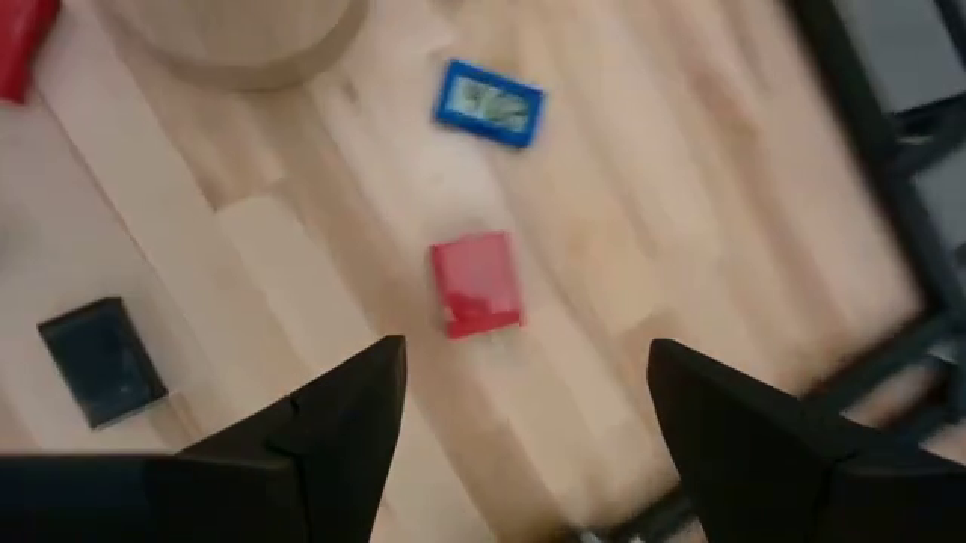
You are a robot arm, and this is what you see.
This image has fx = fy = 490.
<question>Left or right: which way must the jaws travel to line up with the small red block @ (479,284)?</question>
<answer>Left</answer>
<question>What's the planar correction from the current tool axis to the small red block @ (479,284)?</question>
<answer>Left: 1.3 centimeters, down: 4.8 centimeters</answer>
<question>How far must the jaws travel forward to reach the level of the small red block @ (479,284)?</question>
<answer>About 16.3 centimeters</answer>
